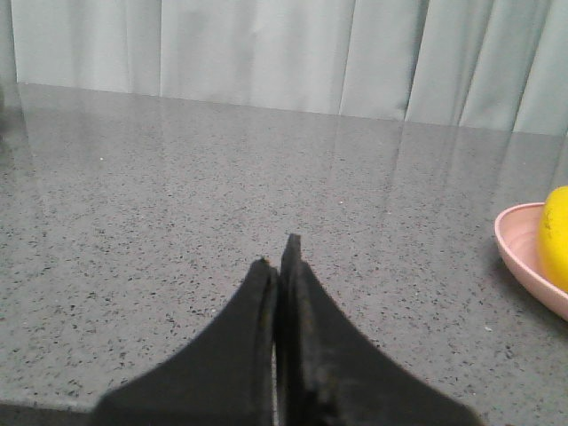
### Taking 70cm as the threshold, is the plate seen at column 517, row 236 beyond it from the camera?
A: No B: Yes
A

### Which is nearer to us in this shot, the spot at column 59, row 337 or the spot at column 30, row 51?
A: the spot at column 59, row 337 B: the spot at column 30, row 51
A

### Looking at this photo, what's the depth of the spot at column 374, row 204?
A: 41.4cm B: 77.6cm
A

